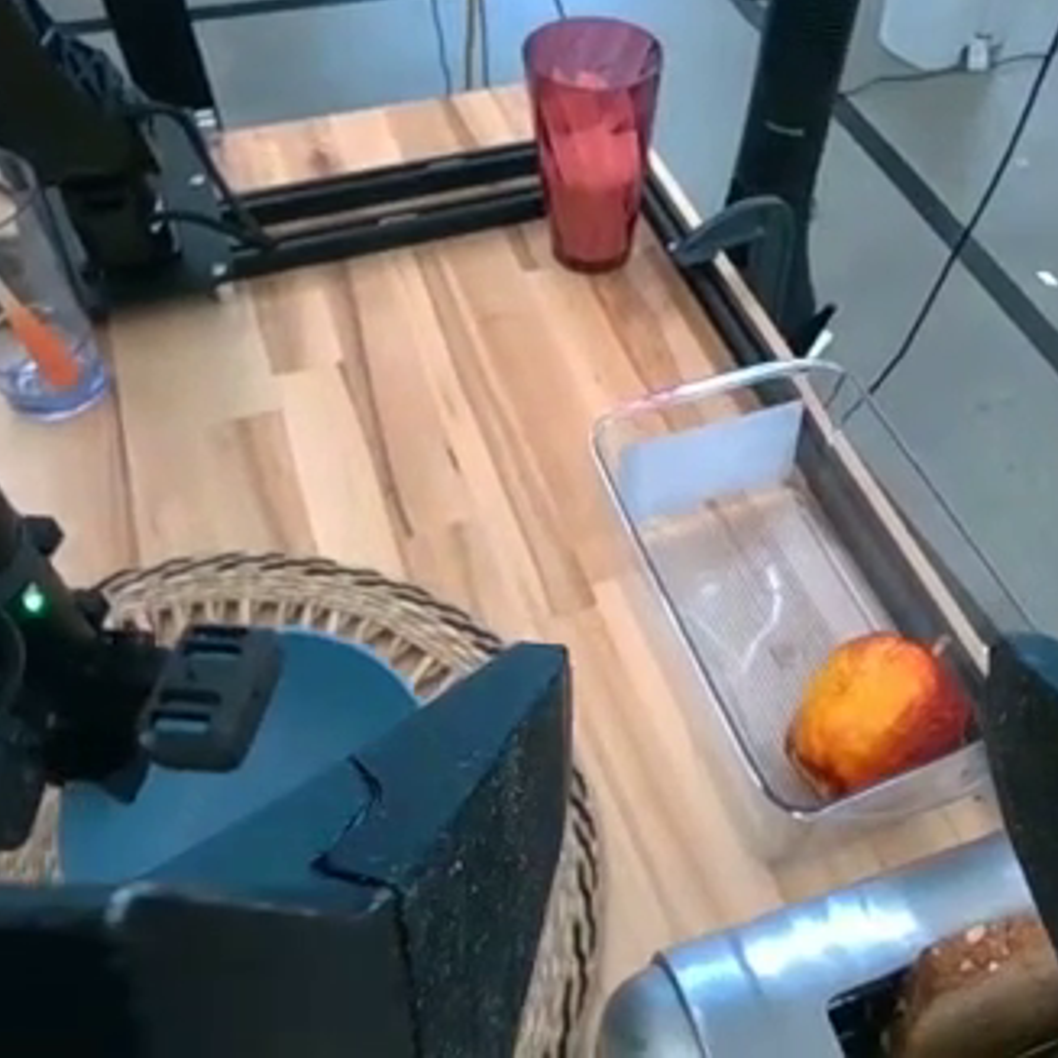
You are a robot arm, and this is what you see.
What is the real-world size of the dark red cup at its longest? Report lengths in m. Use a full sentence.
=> In real life, the dark red cup is about 0.167 meters long.
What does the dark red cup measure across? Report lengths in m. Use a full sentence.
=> The dark red cup is approximately 0.074 meters in width.
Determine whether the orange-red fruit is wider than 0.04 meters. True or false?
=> True.
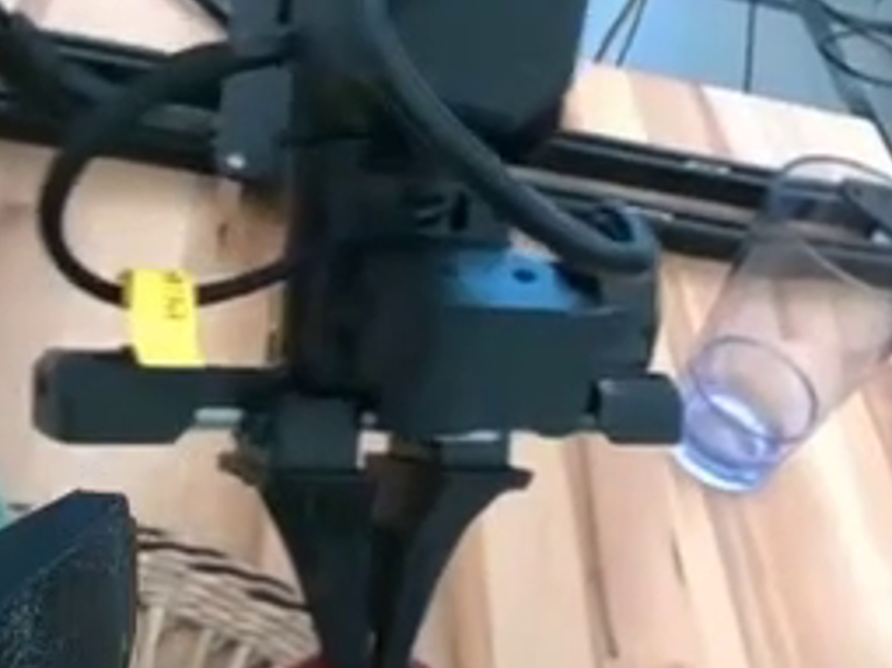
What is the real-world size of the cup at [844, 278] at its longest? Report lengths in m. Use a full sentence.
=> In real life, the cup at [844, 278] is about 0.156 meters long.
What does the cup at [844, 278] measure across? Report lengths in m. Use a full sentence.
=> The cup at [844, 278] is approximately 0.070 meters in width.
